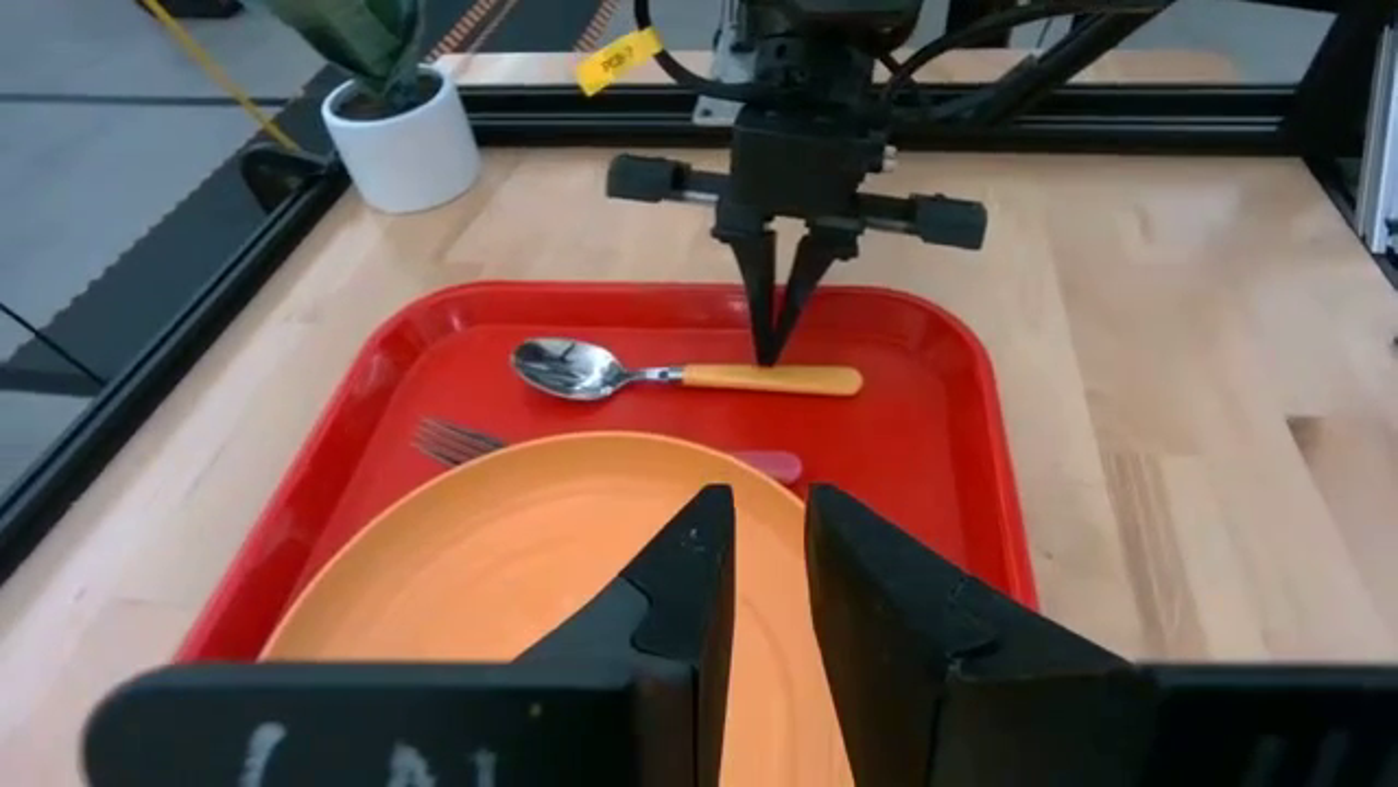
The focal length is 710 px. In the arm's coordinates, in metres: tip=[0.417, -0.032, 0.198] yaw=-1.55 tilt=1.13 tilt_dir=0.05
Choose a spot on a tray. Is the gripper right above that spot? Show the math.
Tray: at (901, 444)
Spot straight below the gripper: below the image
Offset right in the image ≈ 0.077 m
Offset up in the image ≈ 0.175 m
Image right, in the arm's axes = (cos(yaw), sin(yaw)) = (cos(-1.55), sin(-1.55)) = (0.021, -1.000)
Image up, in the arm's axes = (-sin(yaw), cos(yaw)) = (1.000, 0.021)
Move = offset right * image right + offset up * image up = 0.077 * (0.021, -1.000) + 0.175 * (1.000, 0.021) = (0.177, -0.073) m
New position = tip + move = (0.417, -0.032) + (0.177, -0.073) = (0.594, -0.105) m
Length of the move = sqrt(0.177^2 + (-0.073)^2) = 0.191 m
Lined up (within 0.02 m)? 0.191 >= 0.02, so no
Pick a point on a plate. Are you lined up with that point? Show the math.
Plate: at (472, 567)
Spot straight below the gripper: below the image
Offset right in the image ≈ -0.129 m
Offset up in the image ≈ 0.109 m
Image right, in the arm's axes = (cos(yaw), sin(yaw)) = (cos(-1.55), sin(-1.55)) = (0.021, -1.000)
Image up, in the arm's axes = (-sin(yaw), cos(yaw)) = (1.000, 0.021)
Move = offset right * image right + offset up * image up = -0.129 * (0.021, -1.000) + 0.109 * (1.000, 0.021) = (0.106, 0.131) m
New position = tip + move = (0.417, -0.032) + (0.106, 0.131) = (0.523, 0.099) m
Length of the move = sqrt(0.106^2 + 0.131^2) = 0.169 m
Lined up (within 0.02 m)? 0.169 >= 0.02, so no
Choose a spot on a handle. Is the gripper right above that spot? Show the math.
Handle: at (822, 381)
Spot straight below the gripper: below the image
Offset right in the image ≈ 0.040 m
Offset up in the image ≈ 0.213 m
Image right, in the arm's axes = (cos(yaw), sin(yaw)) = (cos(-1.55), sin(-1.55)) = (0.021, -1.000)
Image up, in the arm's axes = (-sin(yaw), cos(yaw)) = (1.000, 0.021)
Move = offset right * image right + offset up * image up = 0.040 * (0.021, -1.000) + 0.213 * (1.000, 0.021) = (0.214, -0.036) m
New position = tip + move = (0.417, -0.032) + (0.214, -0.036) = (0.631, -0.068) m
Length of the move = sqrt(0.214^2 + (-0.036)^2) = 0.217 m
Lined up (within 0.02 m)? 0.217 >= 0.02, so no
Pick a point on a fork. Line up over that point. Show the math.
Fork: at (453, 444)
Spot straight below the gripper: below the image
Offset right in the image ≈ -0.161 m
Offset up in the image ≈ 0.189 m
Image right, in the arm's axes = (cos(yaw), sin(yaw)) = (cos(-1.55), sin(-1.55)) = (0.021, -1.000)
Image up, in the arm's axes = (-sin(yaw), cos(yaw)) = (1.000, 0.021)
Move = offset right * image right + offset up * image up = -0.161 * (0.021, -1.000) + 0.189 * (1.000, 0.021) = (0.186, 0.165) m
New position = tip + move = (0.417, -0.032) + (0.186, 0.165) = (0.603, 0.133) m
Length of the move = sqrt(0.186^2 + 0.165^2) = 0.249 m
Lined up before the move (within 0.02 m)? 0.249 >= 0.02, so no
